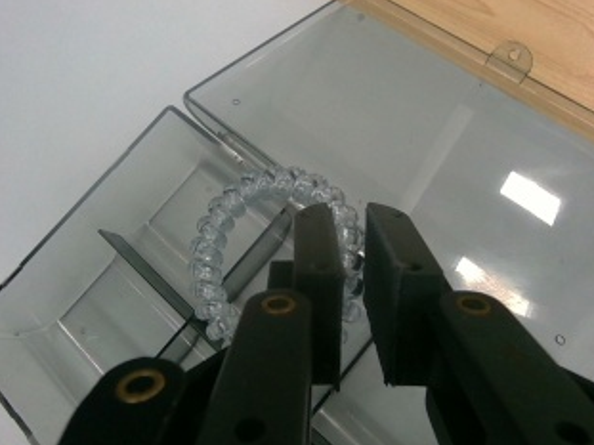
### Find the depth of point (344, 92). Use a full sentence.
The distance from the camera to point (344, 92) is 20.8 centimeters.

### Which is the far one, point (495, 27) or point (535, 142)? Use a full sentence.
Ranking point (495, 27) and point (535, 142) by depth, the farther comes out as point (495, 27).

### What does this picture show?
A dark robot gripper holds a clear spiral hair tie over an open transparent plastic box with dividers inside.

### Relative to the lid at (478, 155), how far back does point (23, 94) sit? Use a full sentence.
The additional distance from the camera to point (23, 94), beyond the lid at (478, 155), is 5.4 centimeters.

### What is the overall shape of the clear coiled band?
It is shaped like a ring.

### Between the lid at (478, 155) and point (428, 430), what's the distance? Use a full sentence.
Measured in 3D, the distance from the lid at (478, 155) to point (428, 430) is 12.0 centimeters.

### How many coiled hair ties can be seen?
There is one coiled hair tie.

